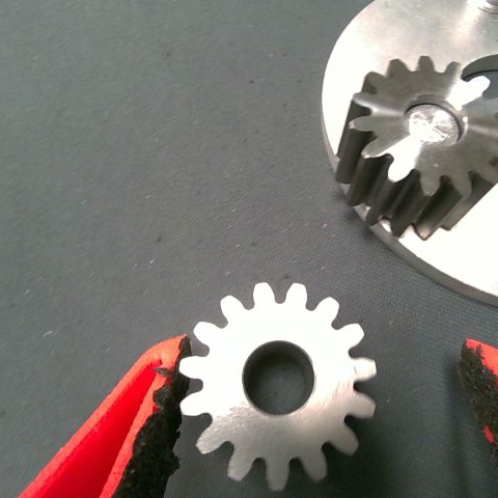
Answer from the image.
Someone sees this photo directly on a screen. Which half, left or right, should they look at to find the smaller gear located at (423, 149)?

Right

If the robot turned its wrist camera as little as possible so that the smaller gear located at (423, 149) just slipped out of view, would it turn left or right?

Left

